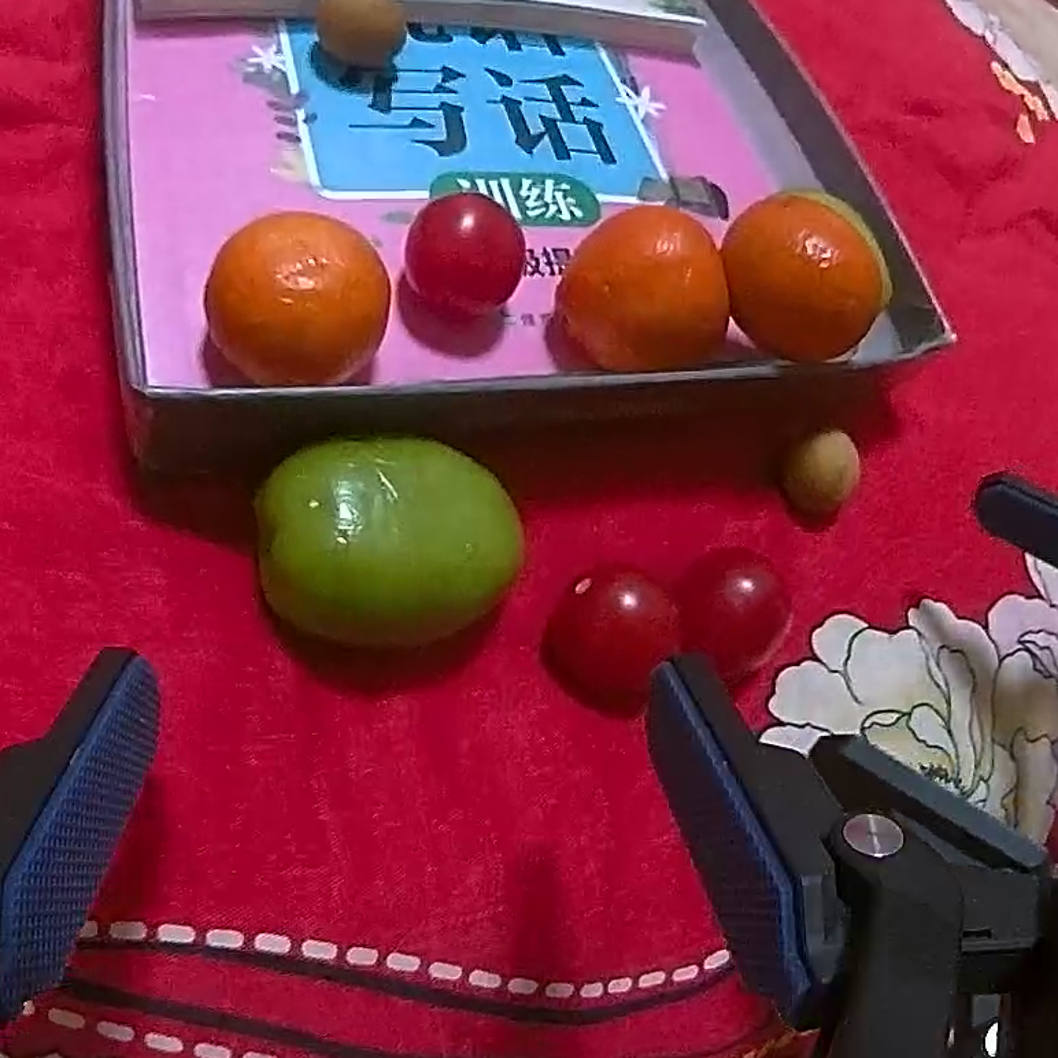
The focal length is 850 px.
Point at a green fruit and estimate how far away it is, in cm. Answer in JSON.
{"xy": [385, 540], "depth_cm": 15.0}
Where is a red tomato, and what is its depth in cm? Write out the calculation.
Location: (462, 243)
Endpoints: (464, 193), (464, 314)
Size in pixels = 314 − 193 = 121 px
True size ≈ 2.8 cm
Depth = focal length × true size ÷ size in pixels = 850 × 2.8 ÷ 121 = 19.7 cm
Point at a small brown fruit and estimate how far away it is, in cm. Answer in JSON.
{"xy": [820, 465], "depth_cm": 20.7}
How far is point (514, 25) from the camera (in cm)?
26.0
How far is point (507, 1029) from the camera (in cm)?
14.4
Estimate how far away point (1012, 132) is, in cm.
33.9
